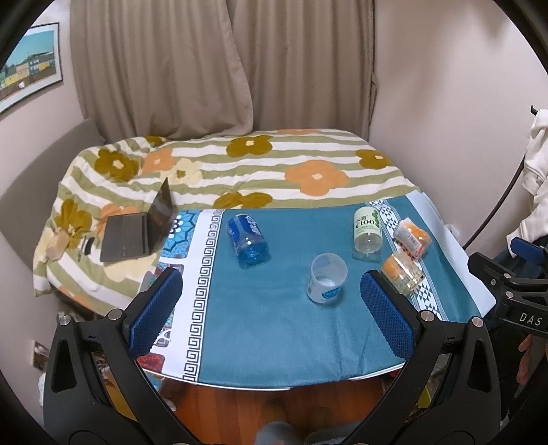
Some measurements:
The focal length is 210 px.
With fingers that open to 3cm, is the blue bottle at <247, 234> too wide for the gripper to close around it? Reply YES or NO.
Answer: YES
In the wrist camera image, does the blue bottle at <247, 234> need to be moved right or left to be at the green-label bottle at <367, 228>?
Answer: Right
